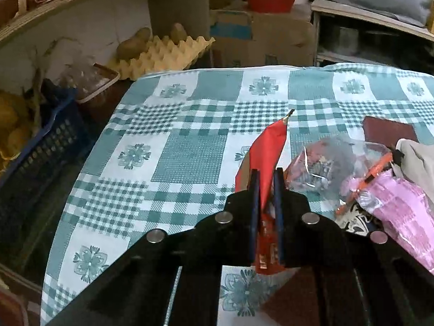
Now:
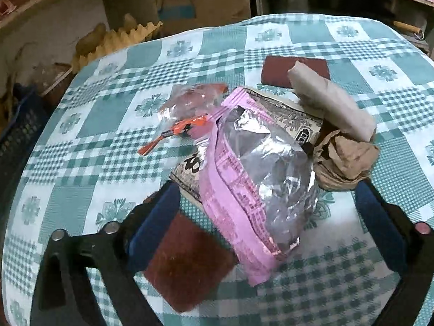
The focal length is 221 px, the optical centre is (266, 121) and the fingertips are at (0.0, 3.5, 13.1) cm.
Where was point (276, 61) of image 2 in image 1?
[376, 123]
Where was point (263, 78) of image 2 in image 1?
[367, 141]
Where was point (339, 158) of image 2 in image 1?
out of view
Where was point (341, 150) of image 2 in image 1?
out of view
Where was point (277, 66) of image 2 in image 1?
[378, 131]
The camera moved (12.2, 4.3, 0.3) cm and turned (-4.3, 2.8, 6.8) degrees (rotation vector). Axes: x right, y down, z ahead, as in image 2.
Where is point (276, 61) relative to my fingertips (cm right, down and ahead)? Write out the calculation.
Same point in image 1: (376, 123)
Lens distortion: too large to triangulate
Estimated depth ≈ 28.2 cm
Right of the camera ≈ 1.4 cm
Down from the camera ≈ -8.0 cm
Offset = (right, down, depth) − fingertips = (1.4, -8.0, 28.2) − (0.0, 3.5, 13.1) = (1.4, -11.5, 15.1) cm
Would the fingertips close on that exact spot? no
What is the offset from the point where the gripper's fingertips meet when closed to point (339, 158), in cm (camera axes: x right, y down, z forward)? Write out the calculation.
Same point in image 1: out of view, so can't triangulate
Estimated depth ≈ 14.6 cm
Right of the camera ≈ 5.1 cm
Down from the camera ≈ 2.6 cm
Offset = (right, down, depth) − fingertips = (5.1, 2.6, 14.6) − (0.0, 3.5, 13.1) = (5.1, -0.9, 1.5) cm
Would the fingertips close on that exact spot? no
